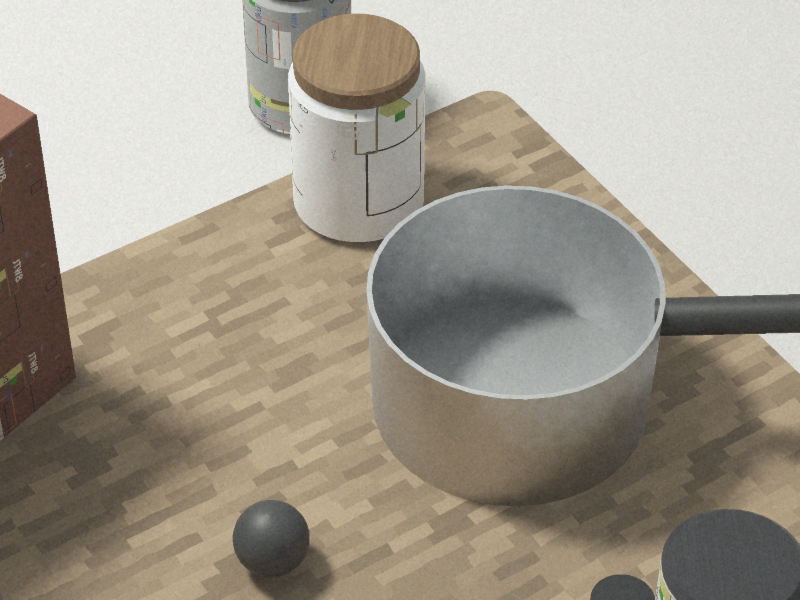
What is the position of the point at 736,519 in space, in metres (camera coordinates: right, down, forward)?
(0.171, 0.112, 1.165)

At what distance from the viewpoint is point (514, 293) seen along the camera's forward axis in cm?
141.8

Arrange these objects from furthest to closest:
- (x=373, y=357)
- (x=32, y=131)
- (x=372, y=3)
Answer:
(x=372, y=3)
(x=373, y=357)
(x=32, y=131)

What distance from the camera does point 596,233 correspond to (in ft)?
4.458

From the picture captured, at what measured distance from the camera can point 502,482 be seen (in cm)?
129.6

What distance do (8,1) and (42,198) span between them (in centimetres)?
40.6

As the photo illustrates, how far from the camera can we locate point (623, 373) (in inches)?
49.60

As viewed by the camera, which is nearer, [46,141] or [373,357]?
[373,357]

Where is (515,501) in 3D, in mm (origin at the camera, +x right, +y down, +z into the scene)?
(66, 115, 1309)

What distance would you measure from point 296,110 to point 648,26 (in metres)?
0.328

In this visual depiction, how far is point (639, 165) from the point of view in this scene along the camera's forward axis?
1514 millimetres

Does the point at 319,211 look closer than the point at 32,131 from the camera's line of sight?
No

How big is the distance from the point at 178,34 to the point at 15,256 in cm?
37.7

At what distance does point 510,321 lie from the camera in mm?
1408

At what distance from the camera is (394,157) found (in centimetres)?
141.1

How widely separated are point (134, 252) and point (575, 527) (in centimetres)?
34.9

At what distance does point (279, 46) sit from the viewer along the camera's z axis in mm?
1473
